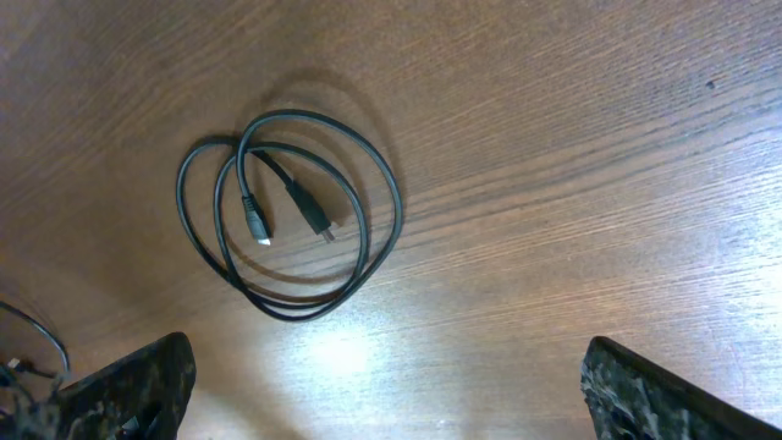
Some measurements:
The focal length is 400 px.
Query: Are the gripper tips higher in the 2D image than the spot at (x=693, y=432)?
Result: Yes.
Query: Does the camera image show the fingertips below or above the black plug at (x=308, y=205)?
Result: The fingertips appear below the black plug at (x=308, y=205) in the camera image.
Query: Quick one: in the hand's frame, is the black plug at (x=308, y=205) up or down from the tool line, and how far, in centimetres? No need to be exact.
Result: It's 4 cm down in the gripper's frame.
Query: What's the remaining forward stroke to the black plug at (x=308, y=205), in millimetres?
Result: Something like 192 mm.
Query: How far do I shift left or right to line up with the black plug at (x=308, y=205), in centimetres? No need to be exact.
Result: 6 cm left or so.
